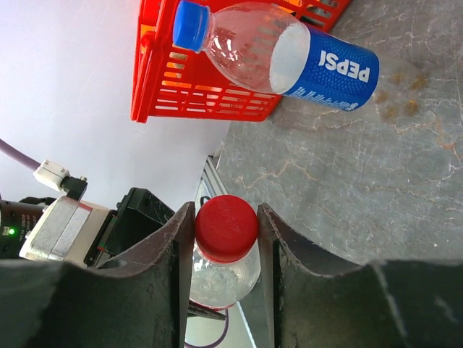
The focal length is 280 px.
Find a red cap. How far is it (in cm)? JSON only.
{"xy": [226, 225], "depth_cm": 13.1}
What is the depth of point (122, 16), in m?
0.60
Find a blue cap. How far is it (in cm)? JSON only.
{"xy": [192, 17], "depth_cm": 18.7}
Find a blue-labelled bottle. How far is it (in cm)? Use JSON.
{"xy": [268, 52], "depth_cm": 20.3}
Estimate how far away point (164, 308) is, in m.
0.07
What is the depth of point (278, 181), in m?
0.48
